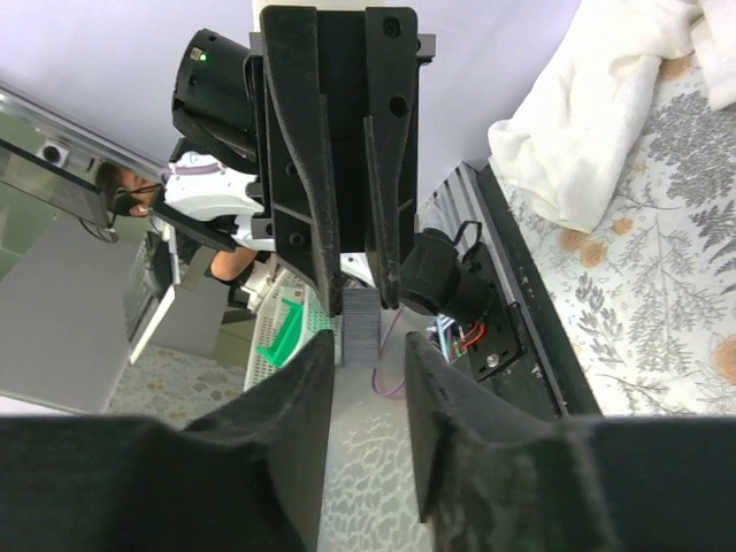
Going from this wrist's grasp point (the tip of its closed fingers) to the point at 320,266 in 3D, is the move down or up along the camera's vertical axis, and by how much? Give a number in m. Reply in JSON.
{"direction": "up", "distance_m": 0.023}

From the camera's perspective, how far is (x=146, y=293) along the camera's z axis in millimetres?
775

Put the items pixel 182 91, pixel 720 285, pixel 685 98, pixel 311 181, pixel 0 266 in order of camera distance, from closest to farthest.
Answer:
pixel 311 181 → pixel 182 91 → pixel 720 285 → pixel 685 98 → pixel 0 266

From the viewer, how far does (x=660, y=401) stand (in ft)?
1.157

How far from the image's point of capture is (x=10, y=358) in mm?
1344

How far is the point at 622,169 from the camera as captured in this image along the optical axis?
477 millimetres

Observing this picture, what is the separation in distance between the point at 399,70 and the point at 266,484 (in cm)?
16.2

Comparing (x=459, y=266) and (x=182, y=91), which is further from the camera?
(x=459, y=266)

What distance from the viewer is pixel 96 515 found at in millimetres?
30

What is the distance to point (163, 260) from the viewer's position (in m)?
0.749

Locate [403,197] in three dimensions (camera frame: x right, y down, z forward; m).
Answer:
(0.014, -0.037, 0.201)

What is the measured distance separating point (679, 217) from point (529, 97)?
0.296 m

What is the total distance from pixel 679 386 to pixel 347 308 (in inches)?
12.92

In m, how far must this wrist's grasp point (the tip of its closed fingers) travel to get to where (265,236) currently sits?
0.087

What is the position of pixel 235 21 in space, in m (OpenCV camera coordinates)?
(-0.181, -0.343, 0.588)

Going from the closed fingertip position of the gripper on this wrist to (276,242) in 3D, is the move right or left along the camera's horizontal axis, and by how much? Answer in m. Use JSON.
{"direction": "left", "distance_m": 0.041}

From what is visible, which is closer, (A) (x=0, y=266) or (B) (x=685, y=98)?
(B) (x=685, y=98)

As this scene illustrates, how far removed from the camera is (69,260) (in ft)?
5.324

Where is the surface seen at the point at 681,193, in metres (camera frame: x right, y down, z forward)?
(0.285, -0.081, 0.410)

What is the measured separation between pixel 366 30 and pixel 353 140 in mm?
42

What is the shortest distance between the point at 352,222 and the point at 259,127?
0.060 m

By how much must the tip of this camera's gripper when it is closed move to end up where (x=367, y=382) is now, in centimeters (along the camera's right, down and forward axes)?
(-0.7, 14.9, 59.7)

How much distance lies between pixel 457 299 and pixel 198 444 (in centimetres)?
50.3

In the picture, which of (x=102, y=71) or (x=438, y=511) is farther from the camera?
(x=102, y=71)

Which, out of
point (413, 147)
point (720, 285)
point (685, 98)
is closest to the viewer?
point (413, 147)

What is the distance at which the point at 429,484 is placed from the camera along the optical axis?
0.081 metres

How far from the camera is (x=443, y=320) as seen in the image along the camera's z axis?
25.35 inches
